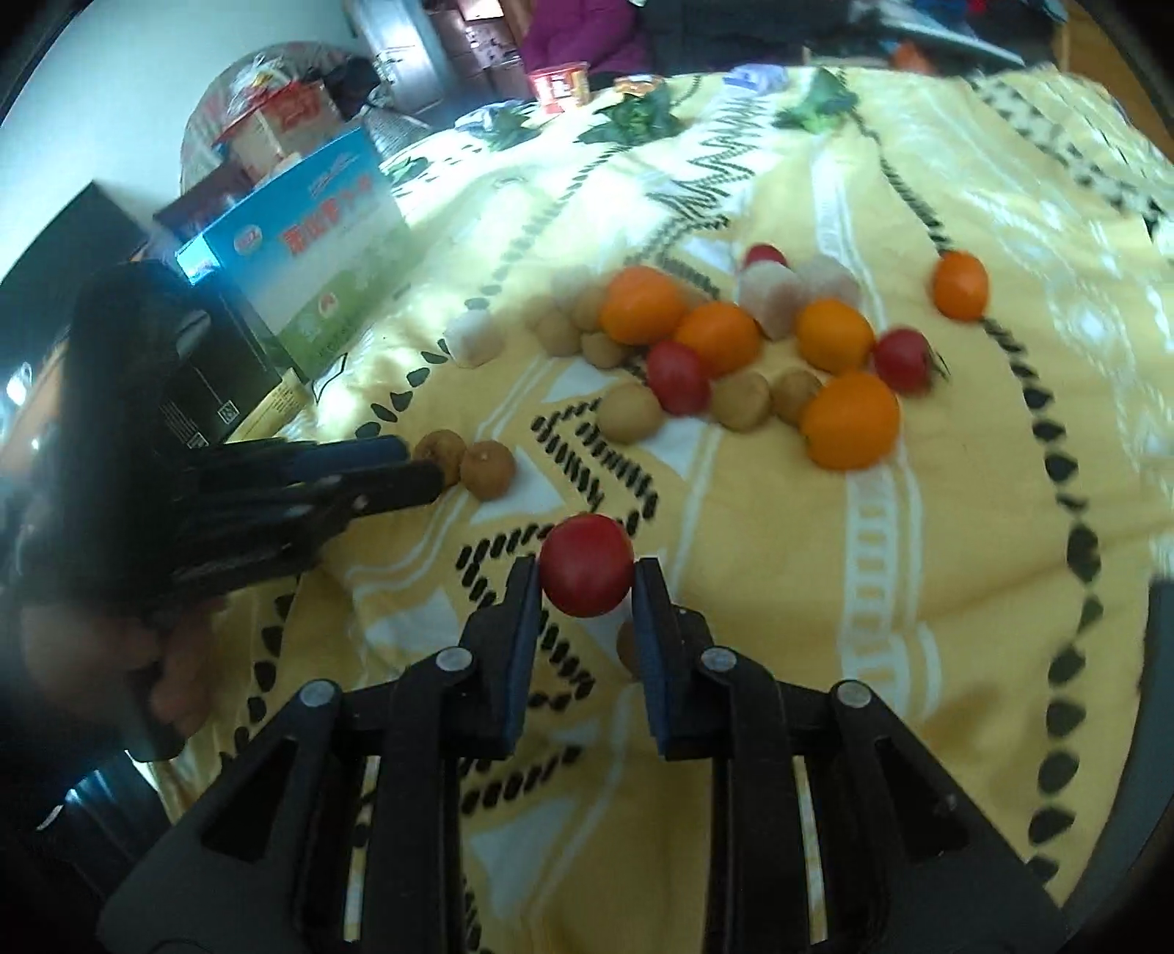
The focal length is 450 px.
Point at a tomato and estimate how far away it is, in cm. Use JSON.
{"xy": [587, 563], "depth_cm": 11.1}
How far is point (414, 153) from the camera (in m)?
0.864
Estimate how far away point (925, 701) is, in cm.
7.7
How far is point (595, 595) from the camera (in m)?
0.110
